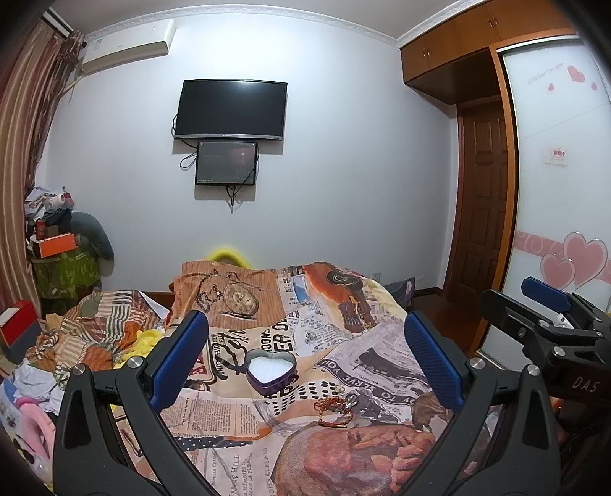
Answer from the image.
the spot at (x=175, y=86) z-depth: 1.18 m
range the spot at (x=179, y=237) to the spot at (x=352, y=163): 1.36 m
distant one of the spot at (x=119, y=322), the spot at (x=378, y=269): The spot at (x=378, y=269)
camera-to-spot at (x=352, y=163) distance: 1.67 m
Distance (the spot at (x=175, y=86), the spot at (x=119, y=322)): 1.53 m
